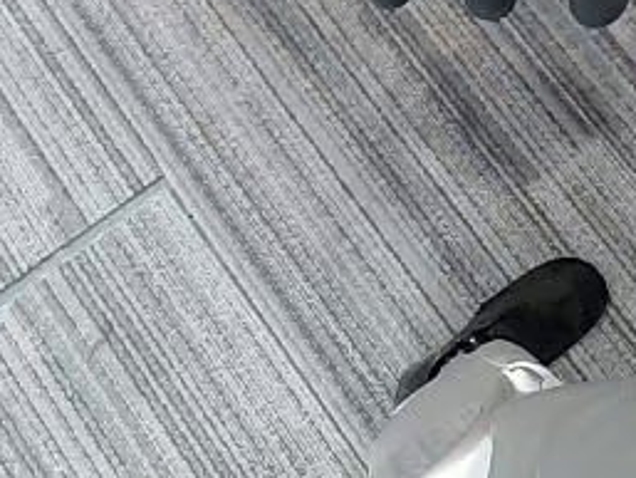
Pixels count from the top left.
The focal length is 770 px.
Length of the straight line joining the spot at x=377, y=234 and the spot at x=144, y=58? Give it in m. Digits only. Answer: 0.261
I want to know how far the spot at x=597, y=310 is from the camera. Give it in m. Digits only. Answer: 0.595
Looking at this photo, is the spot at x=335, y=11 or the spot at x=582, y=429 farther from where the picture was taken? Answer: spot at x=335, y=11
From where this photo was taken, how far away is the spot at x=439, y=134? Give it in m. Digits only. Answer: 0.639
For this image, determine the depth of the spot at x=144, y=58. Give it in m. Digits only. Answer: 0.705
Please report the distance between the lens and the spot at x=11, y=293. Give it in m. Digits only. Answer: 0.709
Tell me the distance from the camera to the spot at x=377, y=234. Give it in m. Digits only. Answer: 0.643
